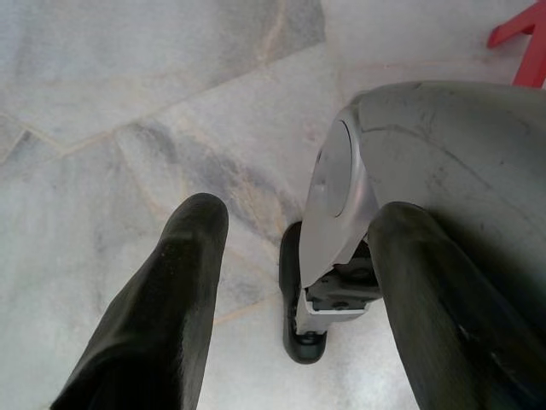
Question: How much extra depth does the spot at pixel 124,157 have over the spot at pixel 432,208 in inches?
Answer: 16.9 inches

Question: Work out how far the spot at pixel 115,306 is from the camera's viewpoint. (Unit: inches)
Answer: 2.4 inches

Question: Tell me how far into the scene the spot at pixel 23,245 sits, measured from the camera. (Unit: inches)
Answer: 20.5 inches

Question: what depth is the spot at pixel 350,325 at
(Unit: inches)
Answer: 20.9 inches

Question: What distance is the spot at pixel 333,397 from the camera at in inches?
Answer: 20.5 inches

Question: Need depth of the spot at pixel 237,273 from the camera. (Unit: inches)
Answer: 20.7 inches

